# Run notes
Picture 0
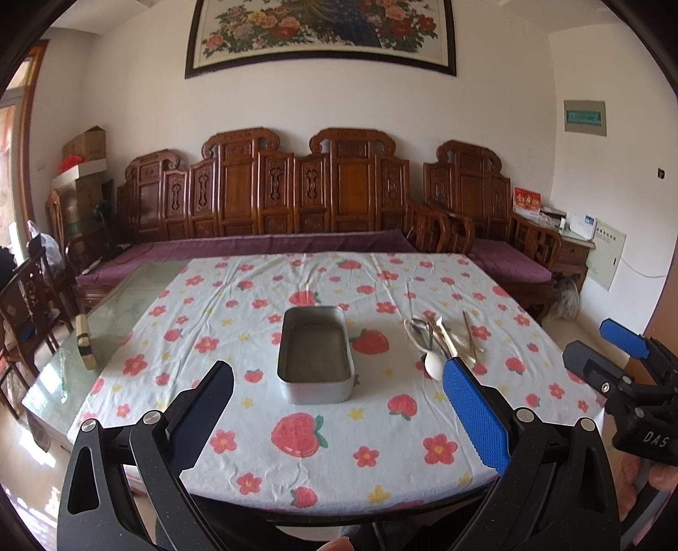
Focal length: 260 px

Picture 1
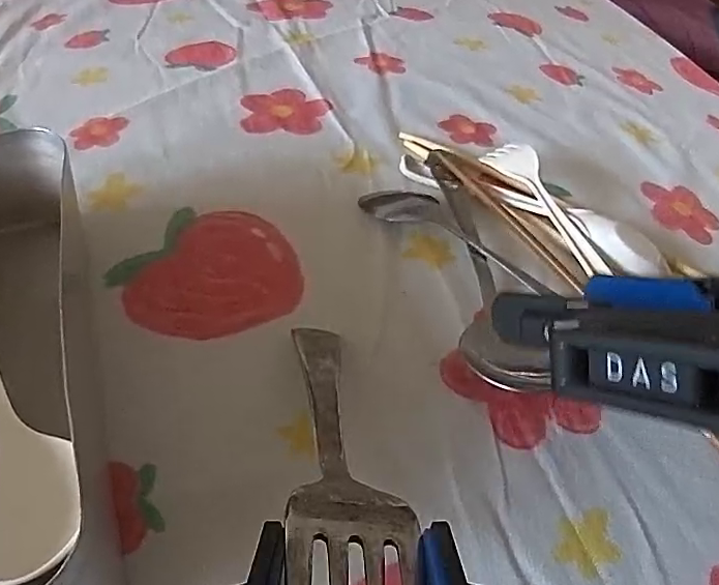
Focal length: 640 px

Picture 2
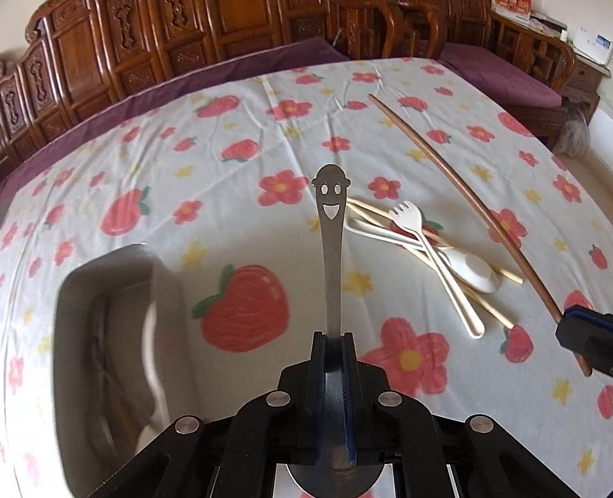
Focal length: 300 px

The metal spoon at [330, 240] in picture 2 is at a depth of 0.15 m.
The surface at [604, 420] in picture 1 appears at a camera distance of 0.23 m.
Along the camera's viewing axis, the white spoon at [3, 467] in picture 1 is 0.18 m out.
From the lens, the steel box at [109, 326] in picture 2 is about 0.23 m away.
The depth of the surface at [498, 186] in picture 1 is 0.32 m.
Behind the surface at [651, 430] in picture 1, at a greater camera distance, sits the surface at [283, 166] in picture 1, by 0.09 m.
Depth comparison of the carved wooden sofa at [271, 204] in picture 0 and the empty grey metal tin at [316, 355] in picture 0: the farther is the carved wooden sofa.
